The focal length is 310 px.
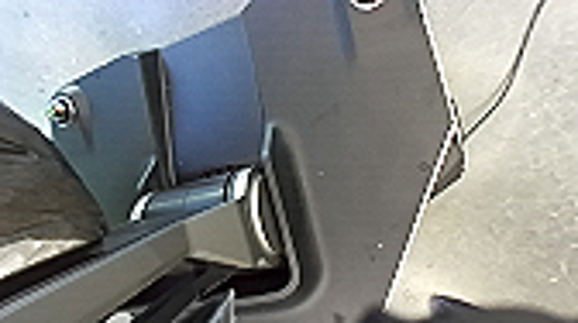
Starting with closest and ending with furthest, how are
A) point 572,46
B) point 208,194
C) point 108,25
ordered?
point 208,194 < point 572,46 < point 108,25

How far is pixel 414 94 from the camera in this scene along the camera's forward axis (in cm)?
36.6

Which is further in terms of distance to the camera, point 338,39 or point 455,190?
point 455,190

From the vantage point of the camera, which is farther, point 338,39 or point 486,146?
point 486,146

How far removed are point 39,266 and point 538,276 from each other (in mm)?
777

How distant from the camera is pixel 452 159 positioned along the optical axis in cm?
38.6

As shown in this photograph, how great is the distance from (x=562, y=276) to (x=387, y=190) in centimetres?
49.4

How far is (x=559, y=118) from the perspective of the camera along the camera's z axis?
1.844ft

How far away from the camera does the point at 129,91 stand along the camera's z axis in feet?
1.67

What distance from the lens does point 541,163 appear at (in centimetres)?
57.8

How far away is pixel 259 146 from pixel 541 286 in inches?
24.34

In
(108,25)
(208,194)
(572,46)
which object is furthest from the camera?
(108,25)

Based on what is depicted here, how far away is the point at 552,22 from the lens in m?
0.55

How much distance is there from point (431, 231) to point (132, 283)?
618mm

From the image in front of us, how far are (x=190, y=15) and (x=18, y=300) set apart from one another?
746 mm

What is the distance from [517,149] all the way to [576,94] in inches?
5.08

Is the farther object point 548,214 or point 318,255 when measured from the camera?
point 548,214

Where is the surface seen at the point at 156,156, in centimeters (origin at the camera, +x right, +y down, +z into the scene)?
(-20.9, -0.8, 49.4)

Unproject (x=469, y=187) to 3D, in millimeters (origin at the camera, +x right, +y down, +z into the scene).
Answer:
(363, 52, 622)

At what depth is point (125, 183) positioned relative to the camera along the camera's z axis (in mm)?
505

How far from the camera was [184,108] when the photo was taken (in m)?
0.52

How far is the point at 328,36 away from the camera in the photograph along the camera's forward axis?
1.310 feet

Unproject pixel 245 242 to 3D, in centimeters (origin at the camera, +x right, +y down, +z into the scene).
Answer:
(-4.6, 8.8, 33.7)
